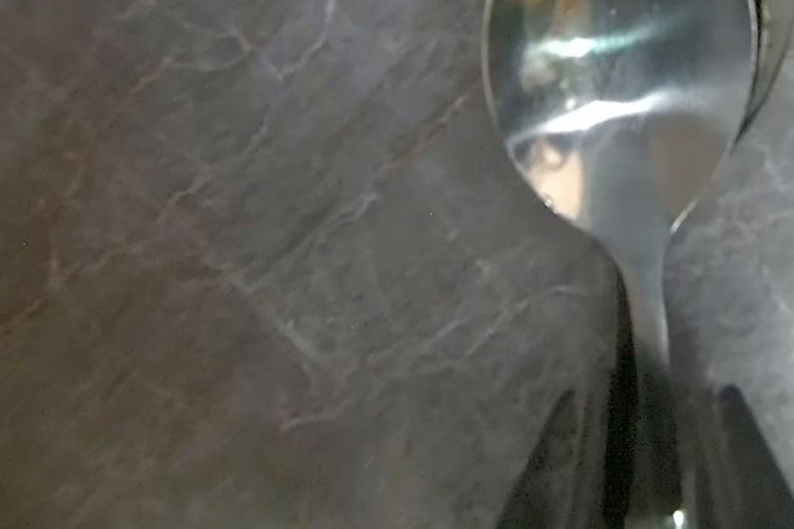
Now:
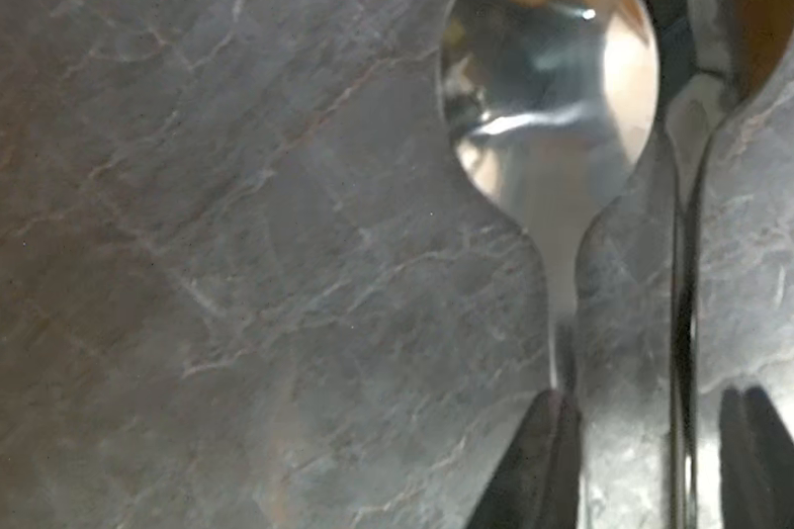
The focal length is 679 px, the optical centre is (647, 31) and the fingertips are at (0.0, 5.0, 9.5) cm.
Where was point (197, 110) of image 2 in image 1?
[288, 125]
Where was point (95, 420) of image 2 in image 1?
[185, 479]
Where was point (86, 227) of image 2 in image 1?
[167, 260]
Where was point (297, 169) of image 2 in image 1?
[404, 191]
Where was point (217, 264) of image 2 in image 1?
[316, 302]
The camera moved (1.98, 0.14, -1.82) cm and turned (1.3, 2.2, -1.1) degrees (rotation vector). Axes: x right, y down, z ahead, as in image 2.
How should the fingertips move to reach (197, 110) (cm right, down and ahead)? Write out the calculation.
Same point in image 1: (288, 125)
Lens distortion: small
With the camera's turn undone = (288, 125) rotated by (-1.3, -2.2, 1.1) degrees = (251, 136)
Shift in x = 251 - 197 = 54 px
Pixels from centre = 251 - 647 = -396 px
Depth = (focal length * move right - pixels from centre * move ahead) / shift = (679 * 1.98 - (-396) * (-1.82)) / 54 = (1344.42 - 720.72) / 54 = 623.7 / 54 = 11.6 cm
Right of the camera = (x - centre x) * depth / focal length = (197 - 647) * 11.6 / 679 = -7.7 cm
Down from the camera = (y - centre y) * depth / focal length = (110 - 31) * 11.6 / 679 = 1.3 cm
From the fingertips = (right, down, depth) - fingertips = (-7.7, 1.3, 11.6) - (0.0, 5.0, 9.5) = (-7.7, -3.7, 2.1) cm
Would the fingertips close on that exact spot? no
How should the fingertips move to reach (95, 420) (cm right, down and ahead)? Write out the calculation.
Same point in image 1: (185, 479)
Lens distortion: small
With the camera's turn undone = (185, 479) rotated by (-1.3, -2.2, 1.1) degrees = (129, 505)
Shift in y = 505 - 420 = 85 px
Pixels from centre = 505 - 31 = 474 px
Depth = (focal length * move down - pixels from centre * move ahead) / shift = (679 * 0.14 - 474 * (-1.82)) / 85 = (95.06 - (-862.68)) / 85 = 957.74 / 85 = 11.3 cm
Right of the camera: about -9.2 cm
Down from the camera: about 6.1 cm
From the fingertips = (right, down, depth) - fingertips = (-9.2, 6.1, 11.3) - (0.0, 5.0, 9.5) = (-9.2, 1.1, 1.8) cm
Would the fingertips close on that exact spot? no
